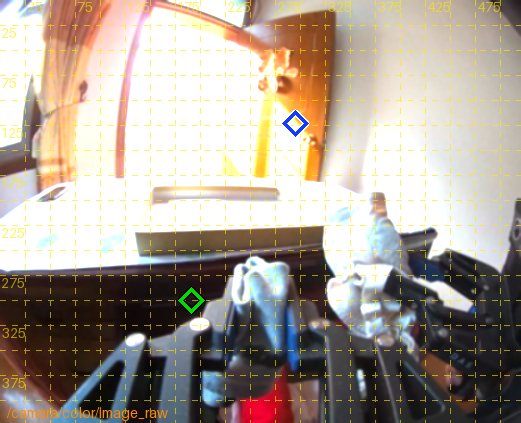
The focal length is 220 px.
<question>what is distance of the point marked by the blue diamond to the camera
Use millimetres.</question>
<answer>1061</answer>
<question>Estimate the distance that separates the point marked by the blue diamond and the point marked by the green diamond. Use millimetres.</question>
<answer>1053</answer>
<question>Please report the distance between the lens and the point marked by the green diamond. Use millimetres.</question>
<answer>210</answer>
